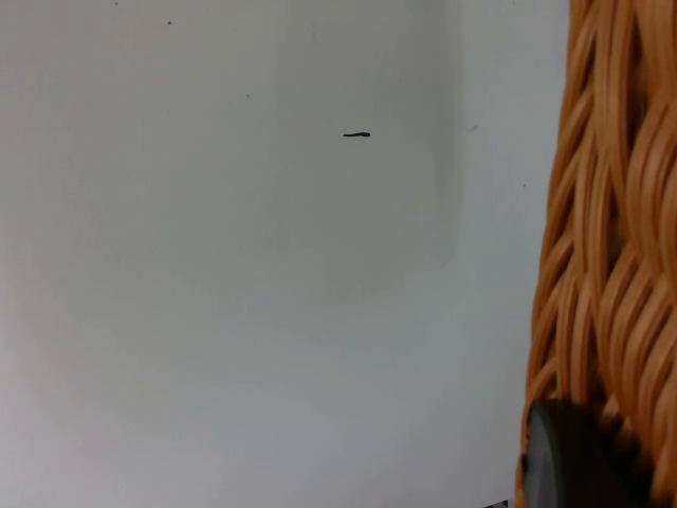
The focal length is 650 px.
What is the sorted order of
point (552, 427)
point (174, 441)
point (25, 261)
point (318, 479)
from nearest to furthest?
point (552, 427) → point (25, 261) → point (174, 441) → point (318, 479)

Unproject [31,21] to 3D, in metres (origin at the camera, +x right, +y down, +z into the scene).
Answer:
(-0.124, -0.097, 0.260)

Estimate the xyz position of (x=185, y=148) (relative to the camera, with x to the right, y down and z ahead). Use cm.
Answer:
(-7.1, -5.3, 29.4)

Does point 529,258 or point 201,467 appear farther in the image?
point 529,258

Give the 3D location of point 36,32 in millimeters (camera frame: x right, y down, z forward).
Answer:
(-122, -93, 262)

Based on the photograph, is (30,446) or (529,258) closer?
(30,446)

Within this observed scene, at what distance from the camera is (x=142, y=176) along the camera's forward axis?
28.9 cm

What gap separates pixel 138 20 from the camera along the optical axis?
27.5 centimetres

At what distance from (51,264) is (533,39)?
26.6 centimetres

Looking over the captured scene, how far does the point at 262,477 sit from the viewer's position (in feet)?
1.14

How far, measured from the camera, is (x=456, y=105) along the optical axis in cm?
34.1

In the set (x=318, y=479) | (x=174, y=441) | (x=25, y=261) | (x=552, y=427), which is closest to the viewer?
(x=552, y=427)

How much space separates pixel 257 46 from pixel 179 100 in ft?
0.14

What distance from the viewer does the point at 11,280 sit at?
0.28 metres

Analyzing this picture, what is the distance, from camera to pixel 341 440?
1.186 ft

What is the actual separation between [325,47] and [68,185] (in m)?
0.13

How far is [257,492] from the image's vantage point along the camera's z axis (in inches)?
13.73

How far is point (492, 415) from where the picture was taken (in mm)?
399

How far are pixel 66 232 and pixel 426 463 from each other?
0.24 m

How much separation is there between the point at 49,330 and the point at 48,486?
76 millimetres

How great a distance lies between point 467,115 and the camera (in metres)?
0.34

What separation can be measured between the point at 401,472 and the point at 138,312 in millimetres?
182

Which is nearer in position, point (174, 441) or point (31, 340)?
point (31, 340)
